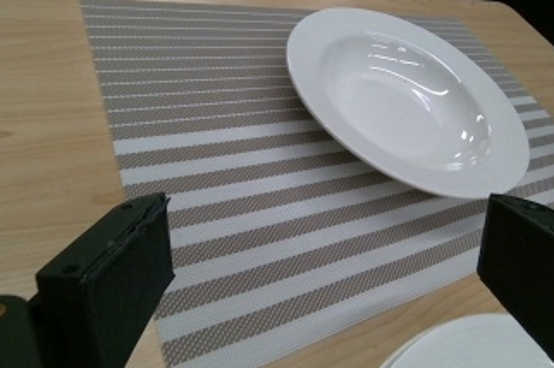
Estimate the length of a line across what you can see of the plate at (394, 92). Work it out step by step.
Physical span ≈ 20.6 cm
Opposite edges: (293, 30), (522, 175)
Span in the image = √((522 − 293)² + (175 − 30)²) = 271 px
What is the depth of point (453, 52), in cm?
35.8
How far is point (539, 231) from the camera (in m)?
0.075
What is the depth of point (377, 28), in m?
0.344
